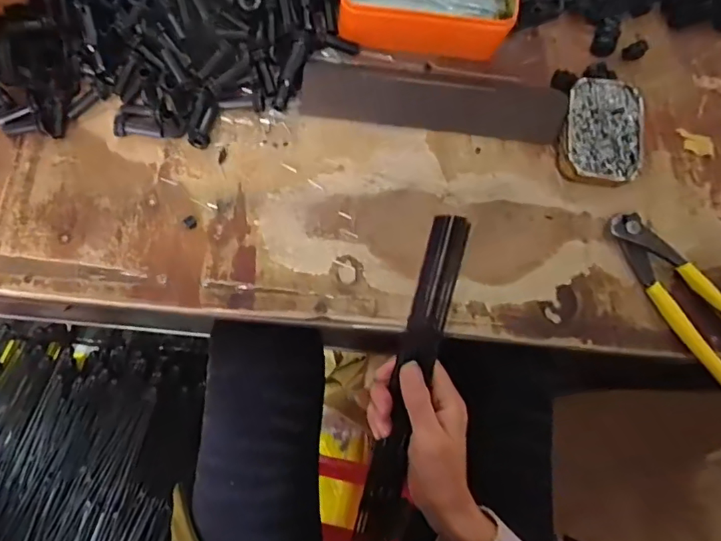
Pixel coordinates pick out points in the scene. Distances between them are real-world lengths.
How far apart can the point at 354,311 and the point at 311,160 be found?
5.20 inches

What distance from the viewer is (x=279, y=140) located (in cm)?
42.1

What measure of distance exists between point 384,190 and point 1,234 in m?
0.312

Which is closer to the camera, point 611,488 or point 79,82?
point 79,82

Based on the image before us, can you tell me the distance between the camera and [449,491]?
39.3 centimetres

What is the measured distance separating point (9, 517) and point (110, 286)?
0.824 meters

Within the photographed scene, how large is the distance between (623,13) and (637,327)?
10.98 inches

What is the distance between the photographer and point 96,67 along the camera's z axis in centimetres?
39.2

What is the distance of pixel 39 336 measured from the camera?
3.283 feet

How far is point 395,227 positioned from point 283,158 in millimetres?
110

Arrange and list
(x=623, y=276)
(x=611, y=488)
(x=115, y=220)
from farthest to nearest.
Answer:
(x=611, y=488) > (x=623, y=276) > (x=115, y=220)

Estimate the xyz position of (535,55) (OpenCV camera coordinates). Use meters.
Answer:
(0.151, -0.189, 0.453)

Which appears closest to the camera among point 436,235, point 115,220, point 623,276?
point 436,235

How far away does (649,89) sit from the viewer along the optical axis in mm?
456

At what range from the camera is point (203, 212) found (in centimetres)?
40.2

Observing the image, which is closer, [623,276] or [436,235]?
[436,235]

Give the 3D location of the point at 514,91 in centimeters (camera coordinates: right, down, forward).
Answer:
(12.6, -15.0, 43.1)

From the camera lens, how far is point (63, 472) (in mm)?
906

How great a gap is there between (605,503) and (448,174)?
501 mm

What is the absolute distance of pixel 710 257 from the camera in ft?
1.448

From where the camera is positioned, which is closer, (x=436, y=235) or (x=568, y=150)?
(x=436, y=235)

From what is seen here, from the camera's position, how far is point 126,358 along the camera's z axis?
94.2 cm

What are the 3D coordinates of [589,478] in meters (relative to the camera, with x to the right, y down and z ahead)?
(0.290, 0.266, 0.694)
